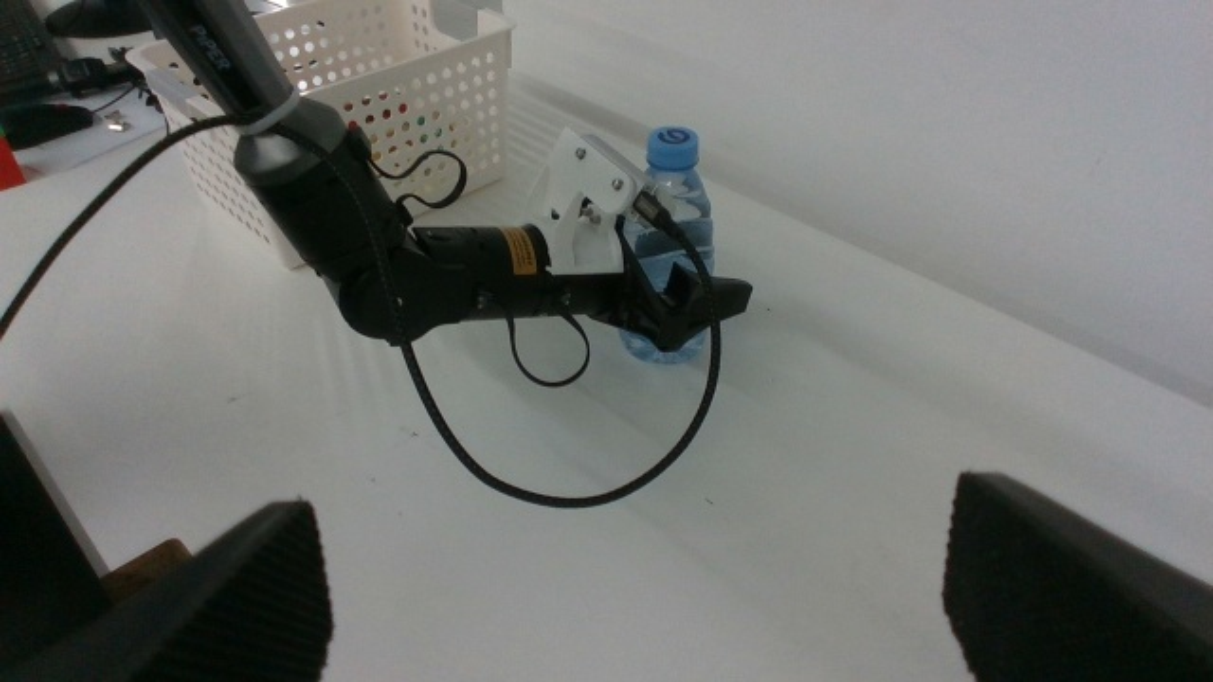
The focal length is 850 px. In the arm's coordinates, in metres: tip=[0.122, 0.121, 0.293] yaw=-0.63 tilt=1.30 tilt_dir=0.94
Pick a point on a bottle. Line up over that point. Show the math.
Bottle: at (675, 205)
Where the gripper would land: below the image
Gap right in the image ≈ 0.036 m
Gap up in the image ≈ 0.406 m
Image right, in the arm's axes = (cos(yaw), sin(yaw)) = (cos(-0.63), sin(-0.63)) = (0.808, -0.589)
Image up, in the arm's axes = (-sin(yaw), cos(yaw)) = (0.589, 0.808)
Move = gap right × image right + gap up × image up = 0.036 × (0.808, -0.589) + 0.406 × (0.589, 0.808) = (0.268, 0.307) m
Target = tip + move = (0.122, 0.121) + (0.268, 0.307) = (0.390, 0.428) m
Distance to move = √(0.268² + 0.307²) = 0.408 m
Lined up before moving (within 0.02 m)? 0.408 ≥ 0.02, so no
